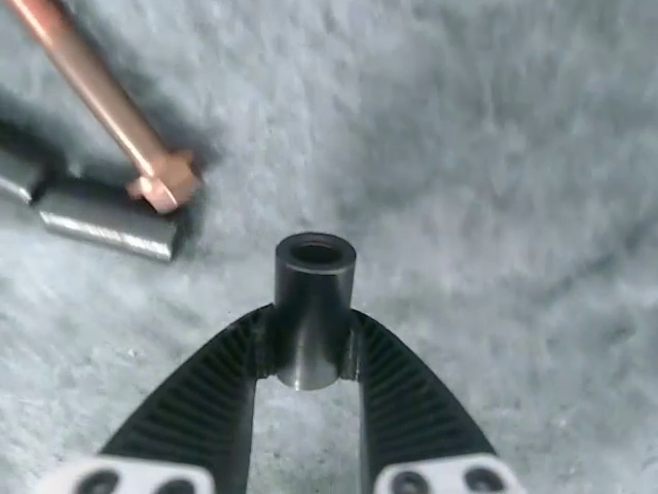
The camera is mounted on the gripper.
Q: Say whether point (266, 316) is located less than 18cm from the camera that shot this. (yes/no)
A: yes
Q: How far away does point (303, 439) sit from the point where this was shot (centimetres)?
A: 18.7cm from the camera.
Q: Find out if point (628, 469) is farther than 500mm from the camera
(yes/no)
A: no
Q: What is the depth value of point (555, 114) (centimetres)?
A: The depth is 12.1cm.
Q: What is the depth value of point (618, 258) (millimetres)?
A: About 141mm.
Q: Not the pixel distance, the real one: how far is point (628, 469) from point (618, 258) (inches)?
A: ~4.2in
